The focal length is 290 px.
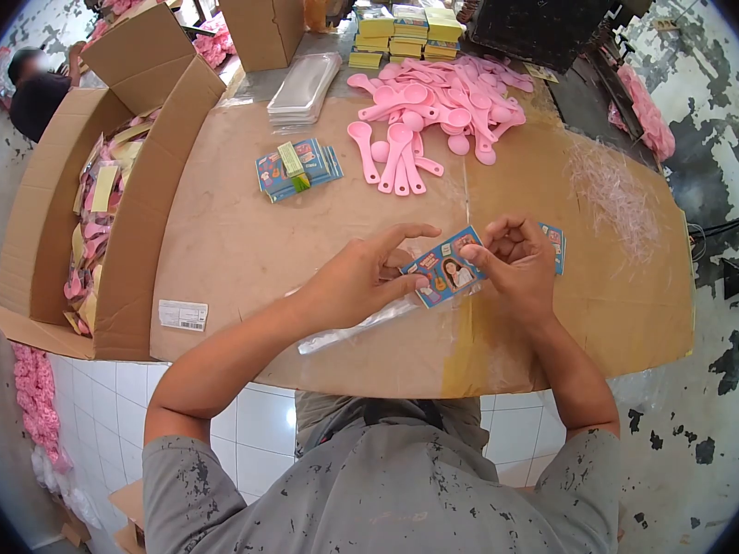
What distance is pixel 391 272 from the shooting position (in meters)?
0.312

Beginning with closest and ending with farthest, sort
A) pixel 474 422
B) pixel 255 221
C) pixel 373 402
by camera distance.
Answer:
1. pixel 255 221
2. pixel 373 402
3. pixel 474 422

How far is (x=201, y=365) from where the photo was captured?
0.846 ft

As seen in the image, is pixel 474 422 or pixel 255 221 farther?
pixel 474 422

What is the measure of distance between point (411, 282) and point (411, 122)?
0.811 ft

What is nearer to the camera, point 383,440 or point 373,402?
point 383,440

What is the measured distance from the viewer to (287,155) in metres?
0.356

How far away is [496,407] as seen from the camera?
3.658 feet

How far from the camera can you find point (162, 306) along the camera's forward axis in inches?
13.44

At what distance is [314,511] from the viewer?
8.10 inches

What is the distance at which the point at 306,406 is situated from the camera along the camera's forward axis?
51.6 centimetres

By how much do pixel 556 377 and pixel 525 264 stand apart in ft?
0.571

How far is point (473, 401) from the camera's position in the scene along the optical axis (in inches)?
20.17

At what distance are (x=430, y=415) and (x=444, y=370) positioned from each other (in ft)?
0.519

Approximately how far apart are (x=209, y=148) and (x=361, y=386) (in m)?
0.447

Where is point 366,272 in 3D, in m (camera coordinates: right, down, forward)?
(-0.003, -0.005, 0.263)

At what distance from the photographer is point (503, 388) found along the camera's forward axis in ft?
1.109

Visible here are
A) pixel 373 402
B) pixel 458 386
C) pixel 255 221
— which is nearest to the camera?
pixel 458 386

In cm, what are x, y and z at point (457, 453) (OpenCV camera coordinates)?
(13.7, 27.7, 36.8)

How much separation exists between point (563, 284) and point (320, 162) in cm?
40.4

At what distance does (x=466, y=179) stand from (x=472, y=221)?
0.226 feet

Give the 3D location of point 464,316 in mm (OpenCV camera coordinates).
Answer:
(122, 51, 348)
